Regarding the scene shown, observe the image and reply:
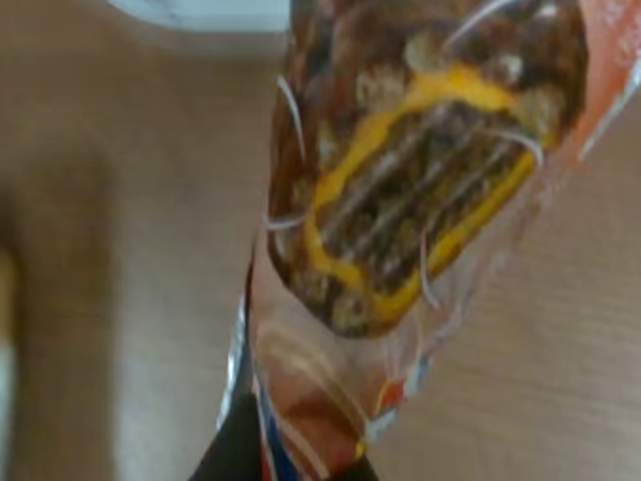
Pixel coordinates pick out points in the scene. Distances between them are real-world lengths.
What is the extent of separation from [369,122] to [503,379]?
0.122m

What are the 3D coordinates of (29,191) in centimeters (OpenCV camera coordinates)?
(-10.5, -1.8, 21.5)

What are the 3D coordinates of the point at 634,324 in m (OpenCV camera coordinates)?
(0.081, 0.021, 0.166)

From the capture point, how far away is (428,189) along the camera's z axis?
0.079 m

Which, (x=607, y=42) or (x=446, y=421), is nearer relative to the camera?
(x=607, y=42)

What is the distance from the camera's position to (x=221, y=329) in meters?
0.201

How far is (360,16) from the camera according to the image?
0.075m

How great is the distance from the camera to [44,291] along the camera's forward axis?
0.721 ft

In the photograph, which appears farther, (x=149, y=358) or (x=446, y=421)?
(x=149, y=358)

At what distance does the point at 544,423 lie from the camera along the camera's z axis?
0.176 metres

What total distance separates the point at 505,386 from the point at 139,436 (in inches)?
4.88

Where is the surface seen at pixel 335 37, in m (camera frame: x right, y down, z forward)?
(0.002, -0.026, 0.076)

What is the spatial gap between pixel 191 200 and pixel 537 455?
0.414 feet

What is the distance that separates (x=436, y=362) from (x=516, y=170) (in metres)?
0.111

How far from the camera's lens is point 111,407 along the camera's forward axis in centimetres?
21.8

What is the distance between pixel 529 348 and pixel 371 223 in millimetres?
112

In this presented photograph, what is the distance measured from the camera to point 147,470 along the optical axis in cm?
21.7

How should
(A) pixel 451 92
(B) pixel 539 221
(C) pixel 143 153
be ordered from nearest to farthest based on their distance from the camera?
(A) pixel 451 92 → (B) pixel 539 221 → (C) pixel 143 153

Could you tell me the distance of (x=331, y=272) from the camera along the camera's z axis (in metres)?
0.081

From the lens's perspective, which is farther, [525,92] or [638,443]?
[638,443]

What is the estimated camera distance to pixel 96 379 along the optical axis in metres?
0.219

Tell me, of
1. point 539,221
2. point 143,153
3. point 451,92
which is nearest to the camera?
point 451,92

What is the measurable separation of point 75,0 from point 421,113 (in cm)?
16.8
